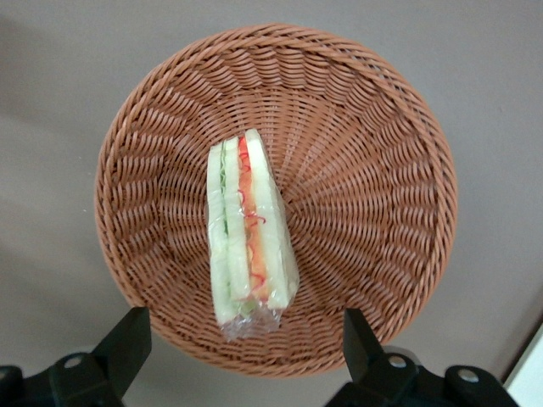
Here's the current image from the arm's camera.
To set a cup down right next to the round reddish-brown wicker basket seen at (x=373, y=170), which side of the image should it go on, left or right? right
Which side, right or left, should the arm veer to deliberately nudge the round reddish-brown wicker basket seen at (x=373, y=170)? right
